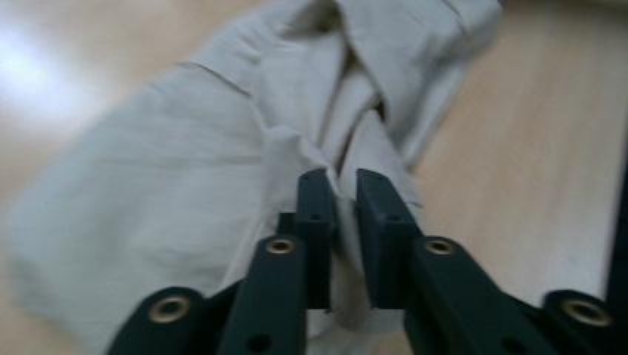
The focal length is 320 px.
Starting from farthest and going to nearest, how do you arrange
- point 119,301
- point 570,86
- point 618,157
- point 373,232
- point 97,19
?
point 97,19, point 570,86, point 618,157, point 119,301, point 373,232

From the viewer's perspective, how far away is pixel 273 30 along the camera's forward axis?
0.781 ft

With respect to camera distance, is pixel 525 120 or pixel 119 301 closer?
pixel 119 301

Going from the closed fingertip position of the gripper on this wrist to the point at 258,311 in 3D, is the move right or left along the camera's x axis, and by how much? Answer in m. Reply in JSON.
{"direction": "left", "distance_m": 0.019}

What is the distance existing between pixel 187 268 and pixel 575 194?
0.705 ft

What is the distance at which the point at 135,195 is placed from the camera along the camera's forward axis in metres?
0.195

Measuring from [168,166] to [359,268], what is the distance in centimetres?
15.5

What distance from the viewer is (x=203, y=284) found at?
6.52 inches

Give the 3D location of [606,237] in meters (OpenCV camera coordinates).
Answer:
(0.149, 0.030, 0.163)

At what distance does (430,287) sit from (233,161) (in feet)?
0.533

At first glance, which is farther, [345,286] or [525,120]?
[525,120]

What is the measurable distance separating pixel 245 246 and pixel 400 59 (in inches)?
5.78

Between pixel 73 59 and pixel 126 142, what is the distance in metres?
0.130

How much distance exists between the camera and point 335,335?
134mm

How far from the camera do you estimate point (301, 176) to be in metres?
0.110

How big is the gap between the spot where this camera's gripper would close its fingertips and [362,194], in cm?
1.9

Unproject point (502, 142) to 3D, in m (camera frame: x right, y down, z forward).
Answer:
(0.117, -0.022, 0.198)

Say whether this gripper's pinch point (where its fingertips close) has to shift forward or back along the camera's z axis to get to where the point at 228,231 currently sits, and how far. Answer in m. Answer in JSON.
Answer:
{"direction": "forward", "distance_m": 0.064}

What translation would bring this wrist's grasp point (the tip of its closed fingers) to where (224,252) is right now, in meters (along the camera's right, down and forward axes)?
(-0.058, 0.032, 0.059)

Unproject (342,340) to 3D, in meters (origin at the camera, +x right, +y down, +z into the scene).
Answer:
(0.012, 0.069, 0.135)

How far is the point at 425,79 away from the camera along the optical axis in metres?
0.214

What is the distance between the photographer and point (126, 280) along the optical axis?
0.170 meters

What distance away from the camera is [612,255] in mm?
158

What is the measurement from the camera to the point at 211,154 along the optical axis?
206 millimetres

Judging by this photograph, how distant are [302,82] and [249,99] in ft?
0.133

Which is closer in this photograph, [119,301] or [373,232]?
[373,232]

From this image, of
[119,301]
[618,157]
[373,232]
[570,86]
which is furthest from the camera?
[570,86]
